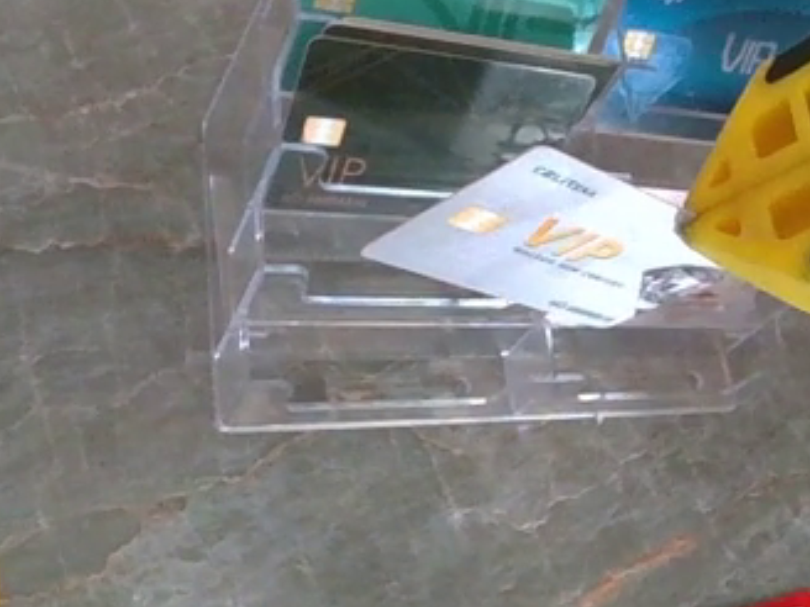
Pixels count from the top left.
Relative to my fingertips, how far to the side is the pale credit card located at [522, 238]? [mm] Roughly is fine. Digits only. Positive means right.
14
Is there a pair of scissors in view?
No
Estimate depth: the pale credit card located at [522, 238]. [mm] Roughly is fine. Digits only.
227
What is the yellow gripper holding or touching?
A white VIP card
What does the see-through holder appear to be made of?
Clear plastic
